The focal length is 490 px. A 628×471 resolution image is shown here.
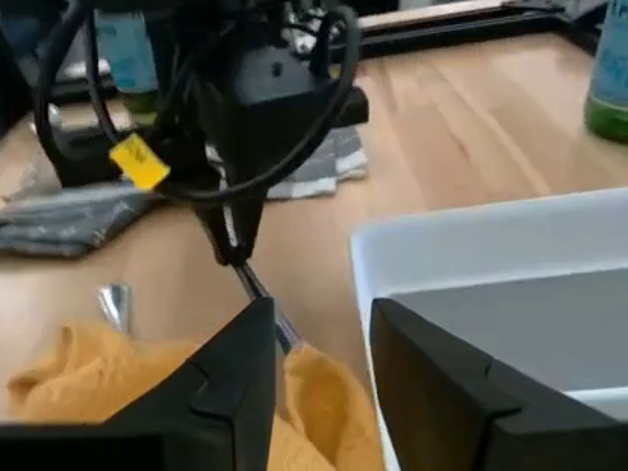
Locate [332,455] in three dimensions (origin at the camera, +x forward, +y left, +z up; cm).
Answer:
(20.4, -0.7, -9.1)

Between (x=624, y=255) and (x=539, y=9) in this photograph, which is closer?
(x=624, y=255)

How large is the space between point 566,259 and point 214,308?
22.3 cm

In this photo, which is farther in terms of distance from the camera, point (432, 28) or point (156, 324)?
point (432, 28)

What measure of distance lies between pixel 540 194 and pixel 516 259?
0.100 metres

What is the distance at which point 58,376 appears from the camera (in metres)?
0.204

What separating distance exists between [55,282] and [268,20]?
258 mm

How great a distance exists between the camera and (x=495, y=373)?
73 mm

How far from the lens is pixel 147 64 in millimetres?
567

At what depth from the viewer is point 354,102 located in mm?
293

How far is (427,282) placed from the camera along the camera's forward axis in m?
0.312

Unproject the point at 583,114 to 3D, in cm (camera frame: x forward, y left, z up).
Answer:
(47.3, -24.8, 11.2)

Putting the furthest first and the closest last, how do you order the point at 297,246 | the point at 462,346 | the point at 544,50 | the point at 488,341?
the point at 544,50 > the point at 297,246 > the point at 488,341 > the point at 462,346

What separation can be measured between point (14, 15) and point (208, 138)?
583 millimetres

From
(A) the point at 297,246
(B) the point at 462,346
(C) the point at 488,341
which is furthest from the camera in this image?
(A) the point at 297,246

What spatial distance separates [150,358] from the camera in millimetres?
226

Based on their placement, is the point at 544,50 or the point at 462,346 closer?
the point at 462,346

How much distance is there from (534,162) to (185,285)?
29.8 centimetres

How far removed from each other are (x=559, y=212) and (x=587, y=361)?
0.276ft

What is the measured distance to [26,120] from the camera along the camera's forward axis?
25.35 inches

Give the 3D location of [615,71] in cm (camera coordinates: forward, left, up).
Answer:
(39.8, -23.3, 12.7)

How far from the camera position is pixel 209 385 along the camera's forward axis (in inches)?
2.57

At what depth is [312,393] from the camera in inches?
8.78
